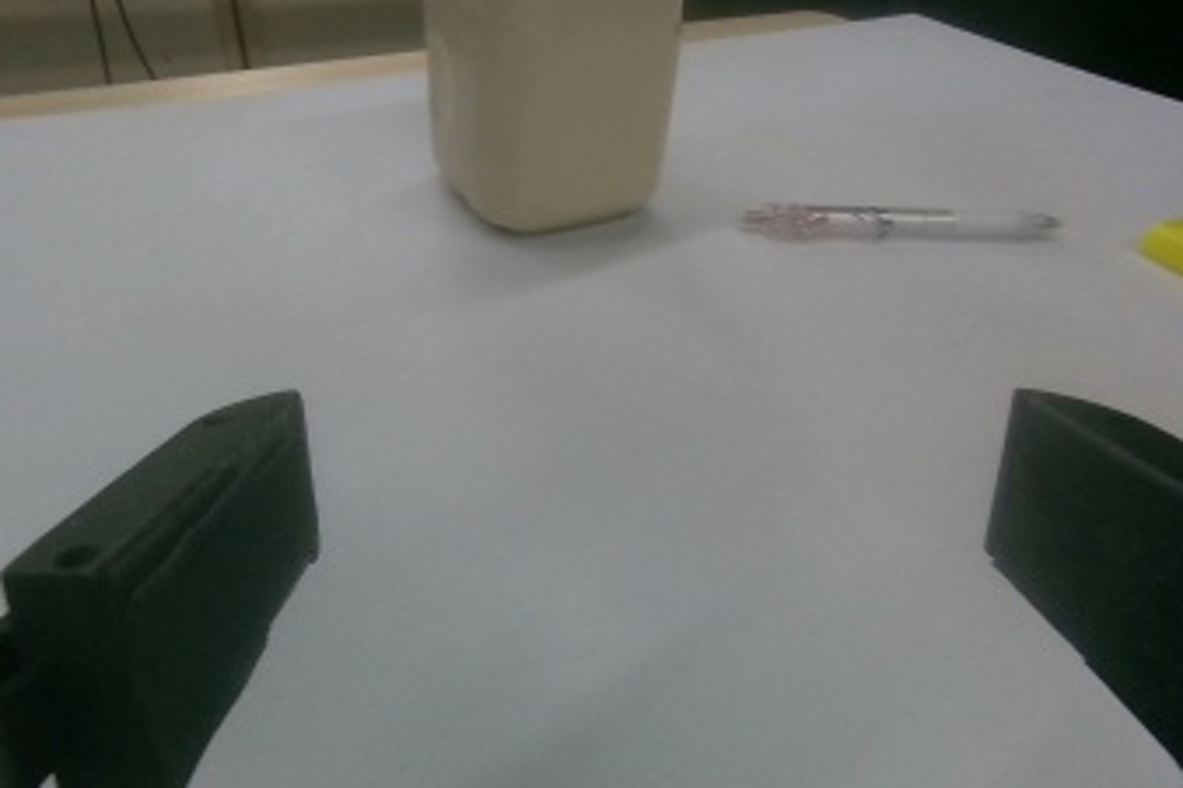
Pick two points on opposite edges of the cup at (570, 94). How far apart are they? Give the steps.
Real span: about 9.2 cm
Endpoints: (432, 94), (670, 94)
Span in pixels = 670 - 432 = 238 px
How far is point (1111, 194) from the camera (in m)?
0.385
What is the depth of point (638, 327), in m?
0.264
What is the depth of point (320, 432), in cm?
21.4
